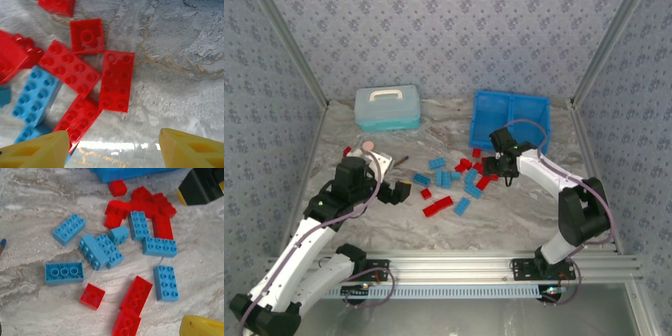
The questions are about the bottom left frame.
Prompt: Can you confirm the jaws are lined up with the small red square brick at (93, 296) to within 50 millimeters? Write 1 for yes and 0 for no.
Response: 0

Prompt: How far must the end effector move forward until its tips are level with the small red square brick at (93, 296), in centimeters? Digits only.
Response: 17.4

